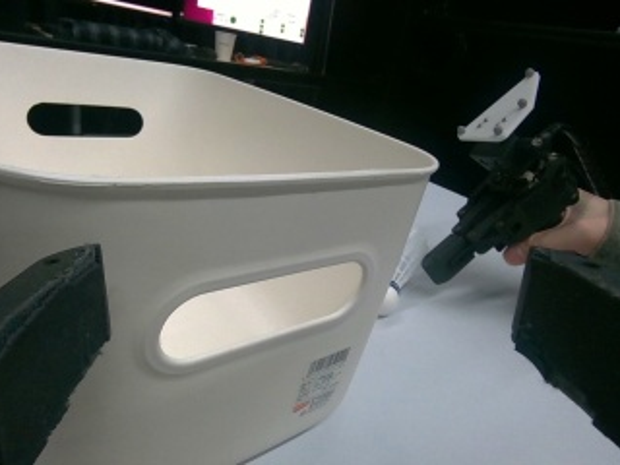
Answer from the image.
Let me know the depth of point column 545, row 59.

approximately 1064mm

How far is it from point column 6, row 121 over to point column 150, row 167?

approximately 109mm

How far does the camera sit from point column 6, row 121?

approximately 274mm

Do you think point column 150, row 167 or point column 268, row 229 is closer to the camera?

point column 268, row 229

